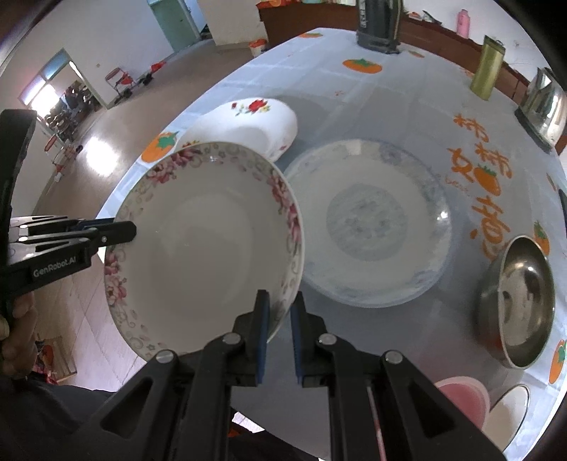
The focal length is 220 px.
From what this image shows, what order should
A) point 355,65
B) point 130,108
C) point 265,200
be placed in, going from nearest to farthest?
point 265,200 → point 355,65 → point 130,108

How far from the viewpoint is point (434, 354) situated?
0.144 meters

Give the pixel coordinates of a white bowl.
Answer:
(506, 415)

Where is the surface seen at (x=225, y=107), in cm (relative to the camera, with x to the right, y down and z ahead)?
(-8.2, -21.4, 28.8)

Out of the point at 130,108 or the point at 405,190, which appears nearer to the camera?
the point at 405,190

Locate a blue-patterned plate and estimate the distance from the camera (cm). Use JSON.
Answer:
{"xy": [368, 220], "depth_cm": 19.2}

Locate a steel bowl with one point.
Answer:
(517,301)

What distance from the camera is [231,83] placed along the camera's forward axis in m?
0.375

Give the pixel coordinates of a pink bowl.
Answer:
(464,394)

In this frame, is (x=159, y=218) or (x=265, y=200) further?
(x=159, y=218)

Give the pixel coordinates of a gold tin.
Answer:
(488, 67)

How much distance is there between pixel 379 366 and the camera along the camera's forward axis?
6.6 cm

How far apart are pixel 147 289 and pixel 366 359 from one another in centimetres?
17.3

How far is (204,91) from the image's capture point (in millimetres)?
1991

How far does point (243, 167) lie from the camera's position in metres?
0.153

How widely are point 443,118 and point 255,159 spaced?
0.348 m

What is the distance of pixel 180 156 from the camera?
0.531 ft

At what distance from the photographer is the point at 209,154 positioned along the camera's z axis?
160 mm

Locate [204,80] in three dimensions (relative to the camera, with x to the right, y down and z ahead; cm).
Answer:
(-96.3, -214.2, 215.5)

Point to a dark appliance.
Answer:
(377, 25)

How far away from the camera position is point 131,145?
1.949 metres

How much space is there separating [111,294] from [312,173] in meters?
0.224

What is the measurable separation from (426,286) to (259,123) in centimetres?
29.4
